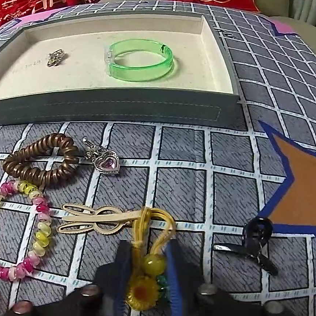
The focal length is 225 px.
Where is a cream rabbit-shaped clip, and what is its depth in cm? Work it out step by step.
Pixel: (95, 222)
Edge pixels: (99, 232), (99, 207)
Size in the image = 232 − 207 = 25 px
Physical size ≈ 1.6 cm
Depth = focal length × physical size ÷ size in the image = 225 × 1.6 ÷ 25 = 14.4 cm
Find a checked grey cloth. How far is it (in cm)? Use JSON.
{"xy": [189, 176], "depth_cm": 15.0}
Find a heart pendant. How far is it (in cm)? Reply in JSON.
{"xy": [107, 161], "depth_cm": 15.3}
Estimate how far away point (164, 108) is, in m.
0.160
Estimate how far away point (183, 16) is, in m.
0.243
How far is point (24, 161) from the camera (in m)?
0.157
